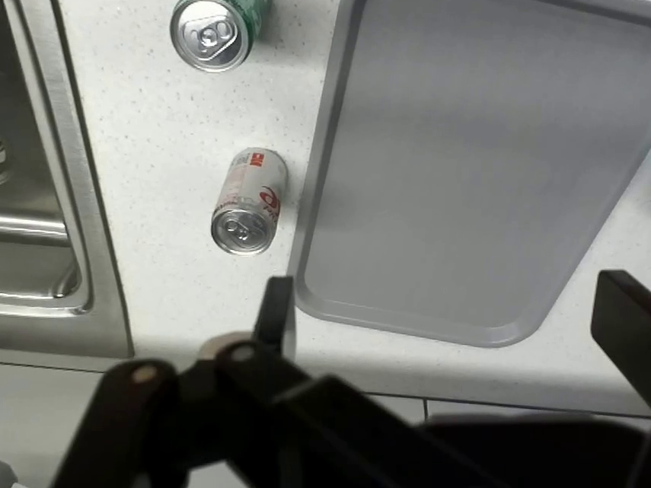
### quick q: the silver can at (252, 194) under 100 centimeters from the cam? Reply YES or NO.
YES

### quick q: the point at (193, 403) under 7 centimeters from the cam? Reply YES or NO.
NO

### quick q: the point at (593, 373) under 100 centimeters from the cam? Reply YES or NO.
YES

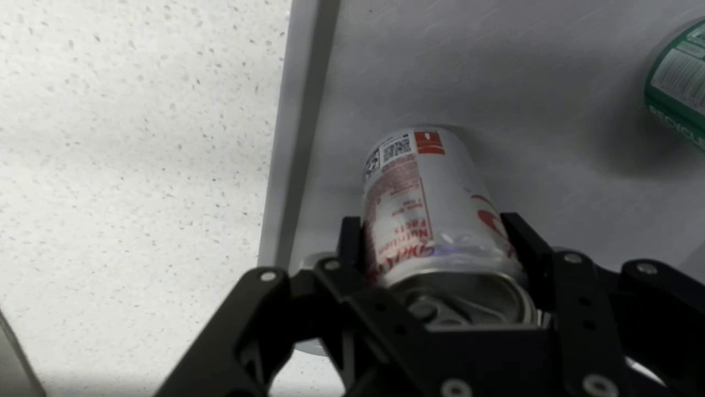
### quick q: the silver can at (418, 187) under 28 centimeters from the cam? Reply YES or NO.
YES

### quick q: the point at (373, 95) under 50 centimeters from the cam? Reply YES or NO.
YES

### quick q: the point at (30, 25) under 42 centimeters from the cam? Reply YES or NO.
YES

